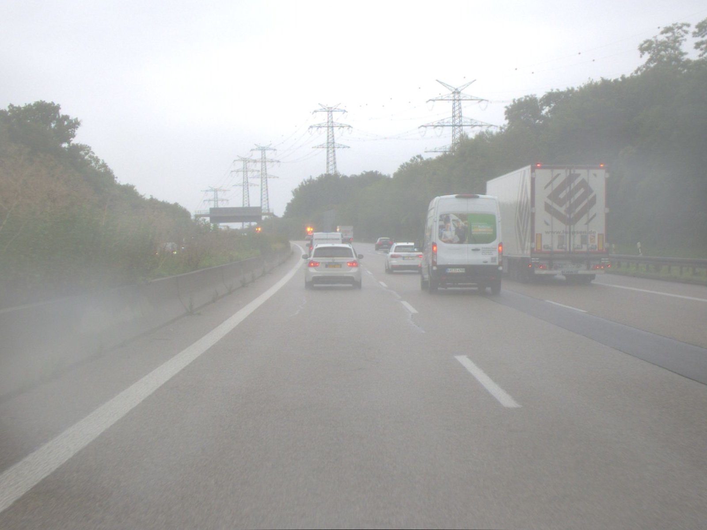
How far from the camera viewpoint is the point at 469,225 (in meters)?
40.2

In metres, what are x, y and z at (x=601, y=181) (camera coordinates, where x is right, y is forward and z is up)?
(8.00, 48.82, 2.67)

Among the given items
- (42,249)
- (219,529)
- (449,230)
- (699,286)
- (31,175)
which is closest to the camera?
(219,529)

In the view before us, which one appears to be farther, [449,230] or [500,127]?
[500,127]

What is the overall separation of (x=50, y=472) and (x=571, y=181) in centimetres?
4005

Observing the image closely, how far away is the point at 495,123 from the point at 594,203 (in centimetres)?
409

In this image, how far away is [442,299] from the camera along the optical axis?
49.2m

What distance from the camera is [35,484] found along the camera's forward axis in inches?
378

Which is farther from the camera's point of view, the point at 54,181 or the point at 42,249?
the point at 54,181

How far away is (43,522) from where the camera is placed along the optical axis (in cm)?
816

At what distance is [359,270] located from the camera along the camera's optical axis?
147 ft

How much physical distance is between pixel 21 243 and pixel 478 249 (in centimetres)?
2357

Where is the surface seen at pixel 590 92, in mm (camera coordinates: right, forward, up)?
(7632, 48633, 5506)

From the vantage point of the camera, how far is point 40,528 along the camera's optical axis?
8.13 metres

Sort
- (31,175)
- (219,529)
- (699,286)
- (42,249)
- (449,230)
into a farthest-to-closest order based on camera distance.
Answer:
(699,286) > (449,230) > (31,175) > (42,249) > (219,529)

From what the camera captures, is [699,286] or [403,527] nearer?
[403,527]

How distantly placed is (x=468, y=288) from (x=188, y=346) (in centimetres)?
1911

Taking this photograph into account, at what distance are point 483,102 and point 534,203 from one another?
364 centimetres

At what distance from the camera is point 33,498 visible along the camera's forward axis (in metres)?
9.09

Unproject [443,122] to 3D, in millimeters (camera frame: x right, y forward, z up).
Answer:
(2919, 48952, 4574)

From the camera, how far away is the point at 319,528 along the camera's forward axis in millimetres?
8039

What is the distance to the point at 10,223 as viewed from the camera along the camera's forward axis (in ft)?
60.0

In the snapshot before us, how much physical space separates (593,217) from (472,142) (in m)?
4.59
